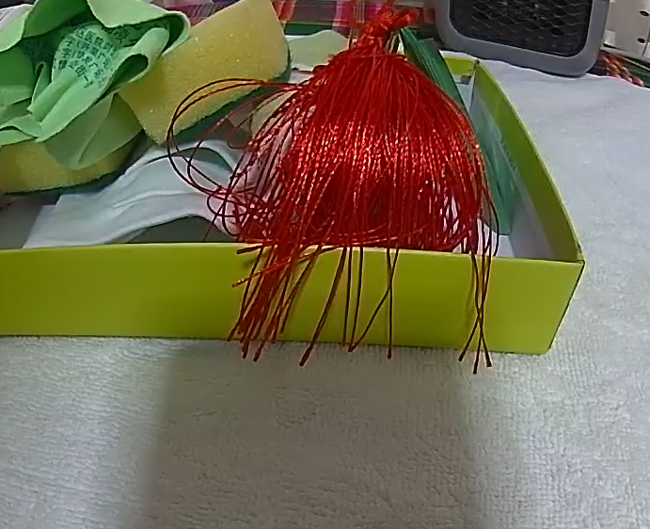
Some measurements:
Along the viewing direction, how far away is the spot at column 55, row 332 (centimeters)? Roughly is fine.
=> In camera coordinates, the spot at column 55, row 332 has a depth of 16cm.
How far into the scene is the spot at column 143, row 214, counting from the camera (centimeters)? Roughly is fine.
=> In this image, the depth of the spot at column 143, row 214 is roughly 15cm.
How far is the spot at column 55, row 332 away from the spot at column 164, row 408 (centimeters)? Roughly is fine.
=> The Euclidean distance from the spot at column 55, row 332 to the spot at column 164, row 408 measures 4cm.
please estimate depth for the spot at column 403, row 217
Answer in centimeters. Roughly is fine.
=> The depth of the spot at column 403, row 217 is 13cm.
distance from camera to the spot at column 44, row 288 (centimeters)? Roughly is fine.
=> Looking through the camera, the spot at column 44, row 288 is about 14cm away.
